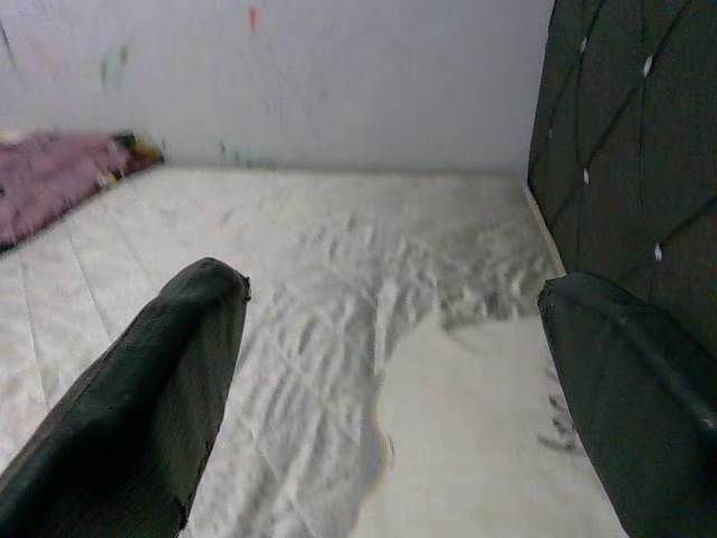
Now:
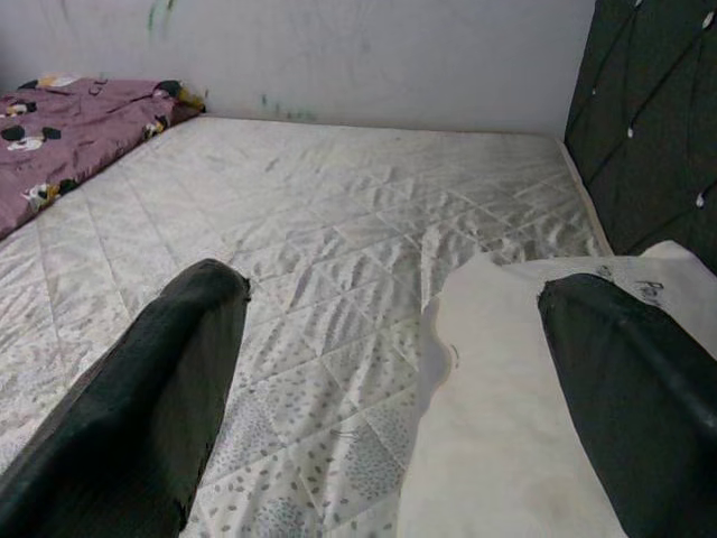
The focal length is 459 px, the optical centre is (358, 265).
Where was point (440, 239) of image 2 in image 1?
[398, 293]
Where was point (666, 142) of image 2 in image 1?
[620, 189]
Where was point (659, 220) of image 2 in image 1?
[620, 270]
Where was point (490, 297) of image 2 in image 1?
[434, 374]
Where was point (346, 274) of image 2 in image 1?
[294, 338]
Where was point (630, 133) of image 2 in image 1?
[585, 178]
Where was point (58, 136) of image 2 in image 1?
[3, 193]
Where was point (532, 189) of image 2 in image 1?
[495, 234]
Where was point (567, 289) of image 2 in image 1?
on the gripper
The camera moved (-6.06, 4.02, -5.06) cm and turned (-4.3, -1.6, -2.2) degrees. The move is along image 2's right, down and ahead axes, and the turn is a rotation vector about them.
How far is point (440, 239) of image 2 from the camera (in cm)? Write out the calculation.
Match in image 1: (398, 293)
Lens distortion: small
Without the rotation = (398, 293) rotated by (4.3, 1.6, 2.2) degrees = (410, 260)
Disparity in x = 410 - 440 = -30 px
Pixels from centre = 410 - 358 = 52 px
Depth = (focal length × move right - pixels from centre × move ahead) / disparity = (459 × (-6.06) - 52 × (-5.06)) / (-30) = (-2781.54 - (-263.12)) / (-30) = -2518.42 / (-30) = 83.9 cm
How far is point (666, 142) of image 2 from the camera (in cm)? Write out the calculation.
Match in image 1: (620, 189)
Lens distortion: small
Without the rotation = (620, 189) rotated by (4.3, 1.6, 2.2) degrees = (645, 162)
Disparity in x = 645 - 666 = -21 px
Pixels from centre = 645 - 358 = 287 px
Depth = (focal length × move right - pixels from centre × move ahead) / disparity = (459 × (-6.06) - 287 × (-5.06)) / (-21) = (-2781.54 - (-1452.22)) / (-21) = -1329.32 / (-21) = 63.3 cm
